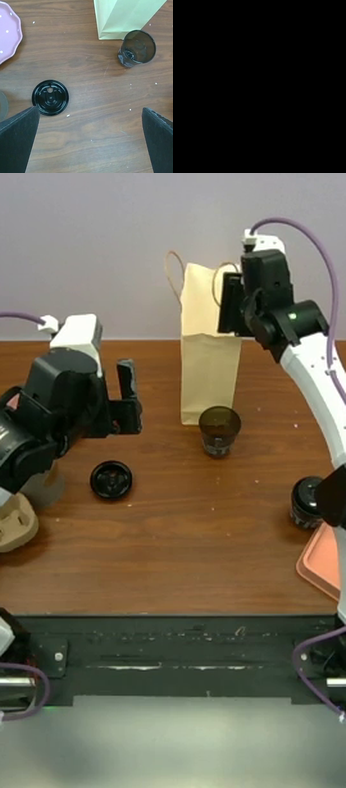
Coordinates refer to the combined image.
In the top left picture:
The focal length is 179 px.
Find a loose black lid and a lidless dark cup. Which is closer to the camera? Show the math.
Loose black lid: at (50, 97), depth: about 45.3 cm
Lidless dark cup: at (138, 48), depth: about 51.7 cm
Depths: 45.3 < 51.7
Closer to the camera: loose black lid
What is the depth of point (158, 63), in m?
0.555
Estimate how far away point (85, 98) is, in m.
0.483
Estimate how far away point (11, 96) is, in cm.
44.2
